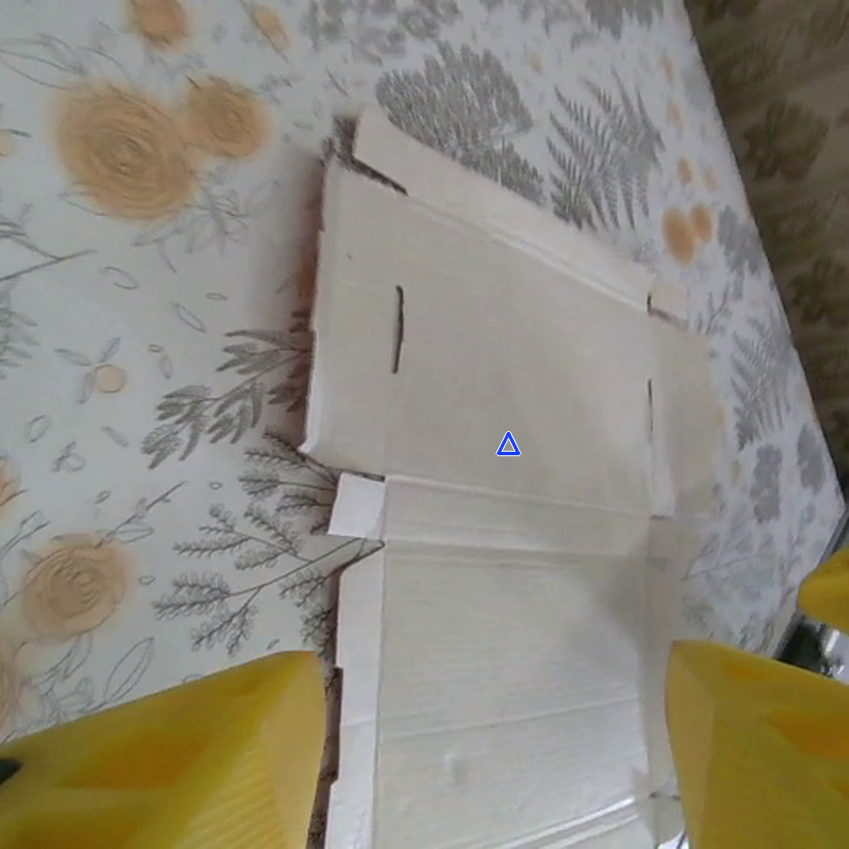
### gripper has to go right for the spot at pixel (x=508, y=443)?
Yes

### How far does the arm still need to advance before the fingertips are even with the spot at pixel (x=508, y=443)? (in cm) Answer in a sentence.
Along the tool axis, the spot at pixel (x=508, y=443) sits beyond the tool tip by 23.4 cm.

